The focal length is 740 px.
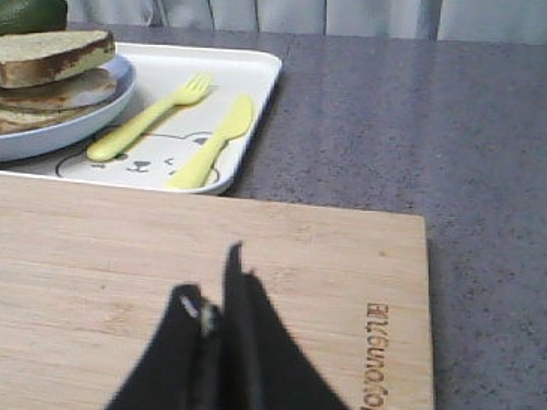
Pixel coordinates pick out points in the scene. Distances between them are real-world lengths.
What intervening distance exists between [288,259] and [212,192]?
0.302 ft

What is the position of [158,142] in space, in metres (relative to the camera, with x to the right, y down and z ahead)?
(-0.084, -0.045, 0.534)

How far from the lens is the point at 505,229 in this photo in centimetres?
45.3

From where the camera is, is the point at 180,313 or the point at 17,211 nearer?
the point at 180,313

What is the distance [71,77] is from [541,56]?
0.44m

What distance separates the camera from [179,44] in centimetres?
73.4

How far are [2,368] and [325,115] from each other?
0.34 meters

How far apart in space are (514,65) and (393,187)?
0.27m

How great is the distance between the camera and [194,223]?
16.45 inches

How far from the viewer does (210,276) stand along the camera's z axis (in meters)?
0.38

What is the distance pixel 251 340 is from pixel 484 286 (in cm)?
33.1

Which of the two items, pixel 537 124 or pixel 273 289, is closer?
pixel 273 289

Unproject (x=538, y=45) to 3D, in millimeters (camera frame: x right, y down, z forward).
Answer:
(257, -156, 738)

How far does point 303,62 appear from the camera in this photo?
2.267 feet

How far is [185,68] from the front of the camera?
665 mm

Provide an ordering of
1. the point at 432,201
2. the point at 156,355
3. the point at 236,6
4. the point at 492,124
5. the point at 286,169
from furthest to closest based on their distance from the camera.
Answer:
the point at 236,6 > the point at 492,124 > the point at 286,169 > the point at 432,201 > the point at 156,355

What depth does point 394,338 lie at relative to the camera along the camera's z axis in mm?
341

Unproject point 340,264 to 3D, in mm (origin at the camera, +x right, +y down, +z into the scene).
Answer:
(34, 30, 387)

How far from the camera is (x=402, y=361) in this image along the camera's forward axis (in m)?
0.33

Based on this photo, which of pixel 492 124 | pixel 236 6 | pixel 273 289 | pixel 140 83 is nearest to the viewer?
pixel 273 289

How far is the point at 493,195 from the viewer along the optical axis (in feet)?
1.60

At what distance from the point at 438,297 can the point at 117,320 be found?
0.16 metres

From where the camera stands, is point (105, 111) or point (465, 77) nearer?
point (105, 111)
